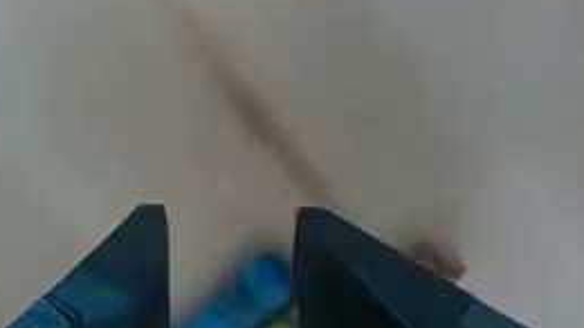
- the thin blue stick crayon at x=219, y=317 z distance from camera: 0.135 m
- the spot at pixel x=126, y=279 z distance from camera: 0.078 m
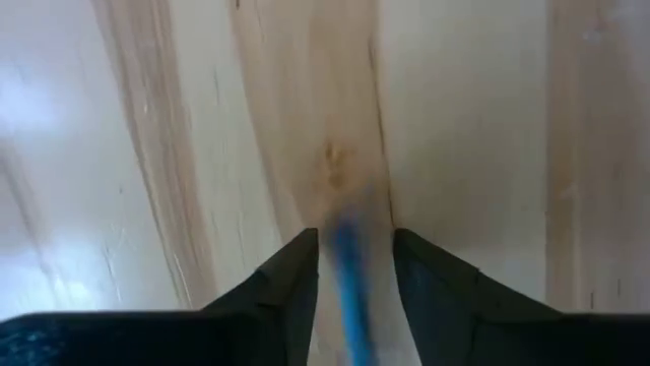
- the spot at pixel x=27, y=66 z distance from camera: 0.107 m
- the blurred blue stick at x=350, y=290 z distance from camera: 0.115 m
